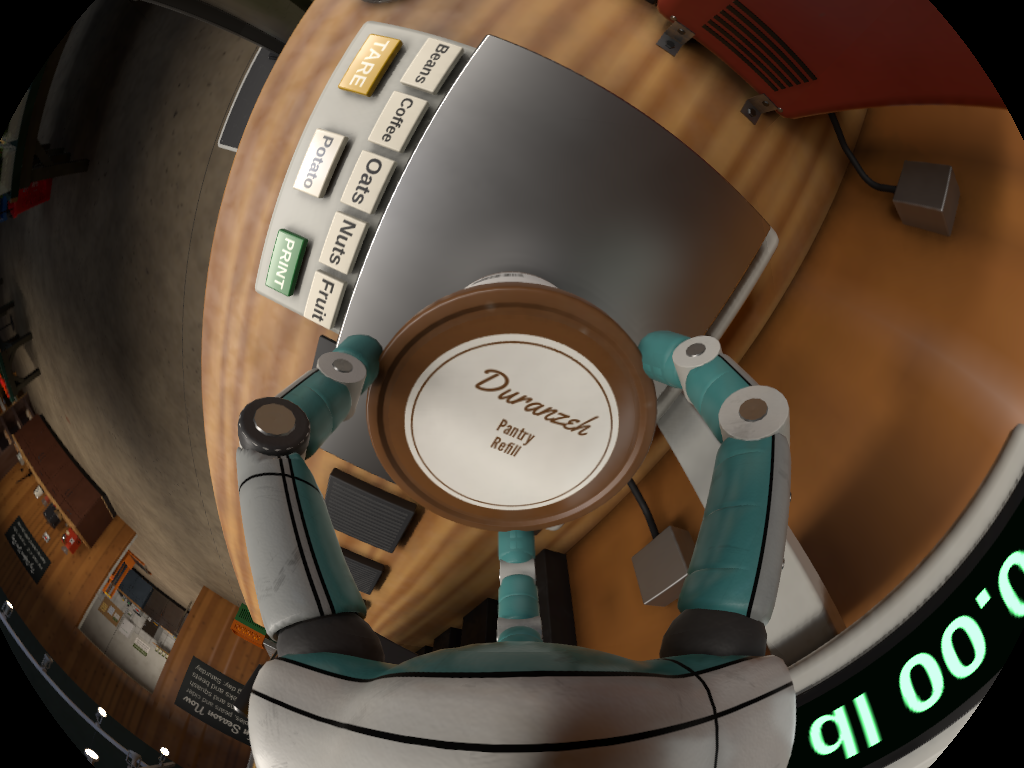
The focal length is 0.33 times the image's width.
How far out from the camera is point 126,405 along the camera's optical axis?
4.954 ft

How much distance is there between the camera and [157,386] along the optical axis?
1424 mm

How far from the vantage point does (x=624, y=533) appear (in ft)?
1.483

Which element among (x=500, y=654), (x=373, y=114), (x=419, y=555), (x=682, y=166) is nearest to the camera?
(x=500, y=654)

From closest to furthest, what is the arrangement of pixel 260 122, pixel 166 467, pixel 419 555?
pixel 260 122, pixel 419 555, pixel 166 467

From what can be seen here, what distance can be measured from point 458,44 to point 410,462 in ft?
1.045

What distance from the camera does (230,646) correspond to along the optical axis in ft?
8.570

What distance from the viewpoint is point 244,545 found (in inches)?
24.09

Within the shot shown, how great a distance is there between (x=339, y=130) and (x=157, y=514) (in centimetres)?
479.4

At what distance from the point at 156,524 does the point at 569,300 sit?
535.4 centimetres

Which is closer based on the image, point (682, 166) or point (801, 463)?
point (682, 166)

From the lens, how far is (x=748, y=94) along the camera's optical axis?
22.2cm

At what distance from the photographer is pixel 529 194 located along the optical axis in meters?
0.193

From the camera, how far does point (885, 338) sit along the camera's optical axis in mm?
185

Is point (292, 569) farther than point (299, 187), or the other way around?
point (299, 187)

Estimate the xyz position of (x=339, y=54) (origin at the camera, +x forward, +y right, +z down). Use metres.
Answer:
(0.210, -0.186, -0.355)

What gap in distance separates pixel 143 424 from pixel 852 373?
11.847 feet

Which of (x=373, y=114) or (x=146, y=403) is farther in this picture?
(x=146, y=403)

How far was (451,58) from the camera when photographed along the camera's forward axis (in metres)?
0.182

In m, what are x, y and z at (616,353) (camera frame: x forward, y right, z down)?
(0.115, 0.036, -0.011)

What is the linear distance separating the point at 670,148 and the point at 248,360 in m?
0.532

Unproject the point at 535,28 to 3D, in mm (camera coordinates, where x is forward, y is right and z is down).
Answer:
(209, 24, -357)

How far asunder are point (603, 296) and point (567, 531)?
42.7 cm
